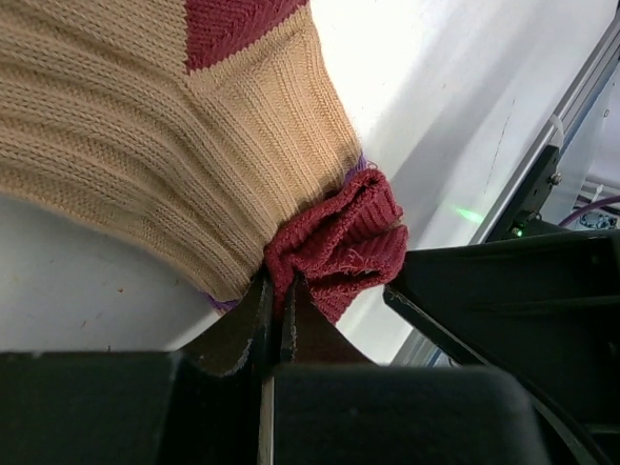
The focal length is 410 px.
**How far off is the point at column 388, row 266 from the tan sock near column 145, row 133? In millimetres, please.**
About 96 mm.

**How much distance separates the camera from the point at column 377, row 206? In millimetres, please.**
About 154 mm.

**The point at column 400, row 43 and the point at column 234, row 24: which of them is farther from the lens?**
The point at column 400, row 43.

